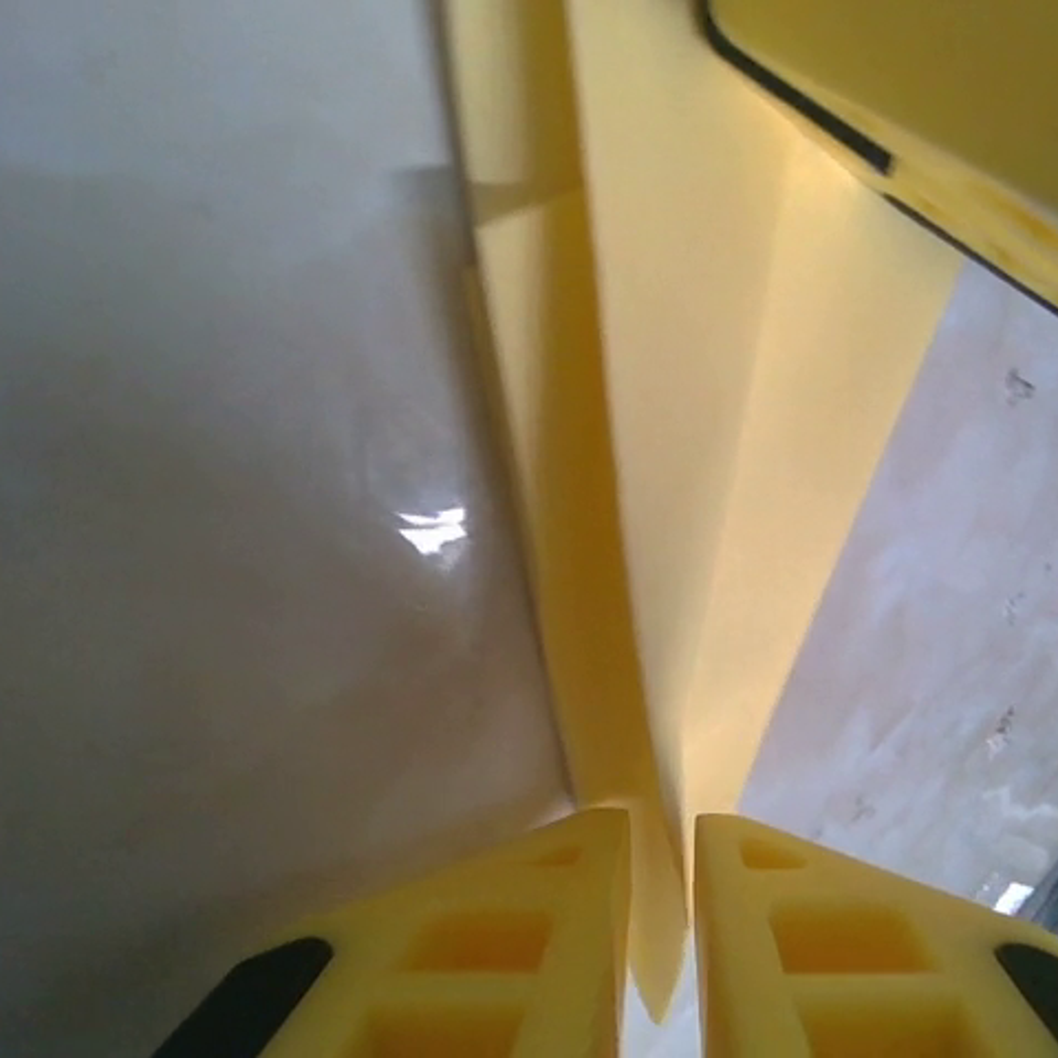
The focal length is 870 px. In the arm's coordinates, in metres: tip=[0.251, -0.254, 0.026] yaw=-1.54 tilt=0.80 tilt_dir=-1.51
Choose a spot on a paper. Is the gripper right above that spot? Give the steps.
Paper: at (695, 444)
Spot straight below the gripper: (648, 840)
Offset right in the picture: about 0.008 m
Offset up in the picture: about 0.043 m
Picture right, in the arm's axes = (cos(yaw), sin(yaw)) = (cos(-1.54), sin(-1.54)) = (0.031, -1.000)
Picture up, in the arm's axes = (-sin(yaw), cos(yaw)) = (1.000, 0.031)
Move = offset right * picture right + offset up * picture up = 0.008 * (0.031, -1.000) + 0.043 * (1.000, 0.031) = (0.043, -0.007) m
Goal = tip + move = (0.251, -0.254) + (0.043, -0.007) = (0.294, -0.261) m
Distance to move = sqrt(0.043^2 + (-0.007)^2) = 0.044 m
Lined up (within 0.02 m)? 0.044 >= 0.02, so no
